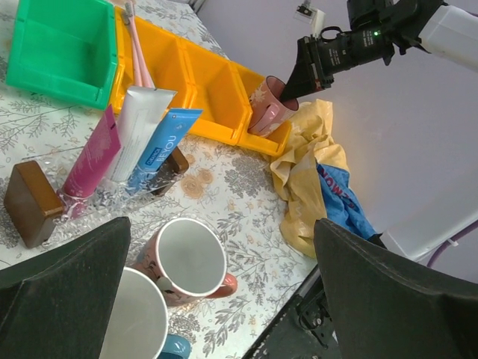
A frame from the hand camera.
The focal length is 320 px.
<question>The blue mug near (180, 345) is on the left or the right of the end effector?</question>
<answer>left</answer>
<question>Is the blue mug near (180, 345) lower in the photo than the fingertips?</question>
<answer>yes</answer>
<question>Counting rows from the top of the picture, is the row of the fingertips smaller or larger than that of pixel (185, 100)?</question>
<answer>larger</answer>
